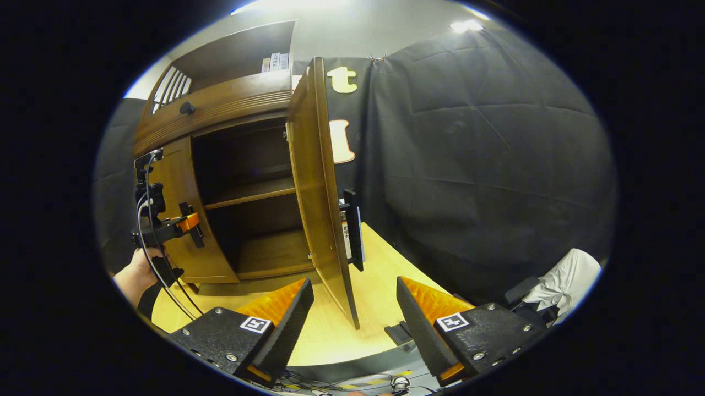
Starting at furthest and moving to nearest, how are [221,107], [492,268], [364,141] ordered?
[364,141] > [492,268] > [221,107]

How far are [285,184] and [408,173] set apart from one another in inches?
25.87

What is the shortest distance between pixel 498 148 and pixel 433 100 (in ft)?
1.345

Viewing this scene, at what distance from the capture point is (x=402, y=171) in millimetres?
936

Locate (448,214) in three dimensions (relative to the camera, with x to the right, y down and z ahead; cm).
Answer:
(43.3, 6.2, 72.2)

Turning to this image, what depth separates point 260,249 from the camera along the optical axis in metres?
0.608

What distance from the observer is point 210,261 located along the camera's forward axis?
0.378 m

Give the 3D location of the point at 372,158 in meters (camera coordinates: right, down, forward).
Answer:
(0.118, -0.324, 1.102)

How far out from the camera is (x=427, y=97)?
0.677 m

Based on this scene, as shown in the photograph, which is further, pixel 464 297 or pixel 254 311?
pixel 464 297

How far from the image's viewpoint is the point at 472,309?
0.202ft

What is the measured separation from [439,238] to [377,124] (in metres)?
0.880

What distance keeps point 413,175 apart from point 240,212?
2.862 feet

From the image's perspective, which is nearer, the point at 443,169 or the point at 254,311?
the point at 254,311

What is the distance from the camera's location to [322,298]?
47.0cm

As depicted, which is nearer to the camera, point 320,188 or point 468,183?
point 320,188

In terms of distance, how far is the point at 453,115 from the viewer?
594 mm

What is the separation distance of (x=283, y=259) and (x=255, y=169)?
0.426m

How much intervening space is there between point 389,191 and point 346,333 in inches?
34.84

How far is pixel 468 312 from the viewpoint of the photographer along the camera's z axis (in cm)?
6.0

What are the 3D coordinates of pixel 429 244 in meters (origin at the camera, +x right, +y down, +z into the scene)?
(0.404, 0.255, 0.850)

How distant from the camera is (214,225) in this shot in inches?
15.59

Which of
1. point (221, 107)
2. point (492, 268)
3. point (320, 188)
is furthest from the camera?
point (492, 268)
